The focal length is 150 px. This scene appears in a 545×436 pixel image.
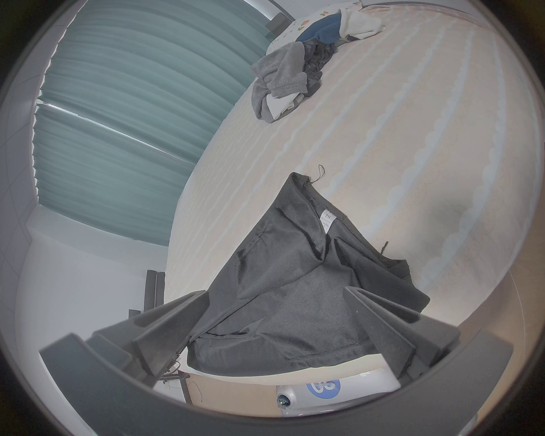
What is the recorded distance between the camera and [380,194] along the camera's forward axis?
0.141m

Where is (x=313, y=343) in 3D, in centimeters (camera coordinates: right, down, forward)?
(4.6, 13.8, 12.9)

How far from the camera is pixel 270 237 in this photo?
22.6 centimetres

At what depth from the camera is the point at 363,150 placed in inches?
6.60

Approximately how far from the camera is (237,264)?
26.8 centimetres

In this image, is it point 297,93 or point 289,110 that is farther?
point 289,110

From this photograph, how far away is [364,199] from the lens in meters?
0.154

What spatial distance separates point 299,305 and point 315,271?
4.7 cm

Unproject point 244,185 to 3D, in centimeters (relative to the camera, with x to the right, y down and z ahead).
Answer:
(-7.2, -8.4, 37.1)

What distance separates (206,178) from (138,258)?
2.189 m

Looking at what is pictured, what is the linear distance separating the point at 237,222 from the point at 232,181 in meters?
0.163

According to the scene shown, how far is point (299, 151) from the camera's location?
25.9 centimetres

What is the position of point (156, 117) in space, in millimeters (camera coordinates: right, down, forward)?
(-1118, -978, 1011)

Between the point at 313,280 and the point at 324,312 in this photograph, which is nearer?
the point at 324,312

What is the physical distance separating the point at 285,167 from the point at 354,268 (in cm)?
21.2

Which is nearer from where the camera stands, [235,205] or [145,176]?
[235,205]

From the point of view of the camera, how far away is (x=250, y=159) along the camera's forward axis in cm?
39.3

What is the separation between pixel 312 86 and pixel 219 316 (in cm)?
55.9

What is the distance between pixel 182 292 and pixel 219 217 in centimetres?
38.8

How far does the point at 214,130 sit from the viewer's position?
1.338 m

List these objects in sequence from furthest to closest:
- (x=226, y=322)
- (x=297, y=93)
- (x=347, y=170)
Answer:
(x=297, y=93)
(x=226, y=322)
(x=347, y=170)

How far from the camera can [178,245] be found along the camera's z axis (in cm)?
76.5

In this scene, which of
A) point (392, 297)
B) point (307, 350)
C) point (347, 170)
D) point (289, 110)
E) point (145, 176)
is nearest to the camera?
point (392, 297)
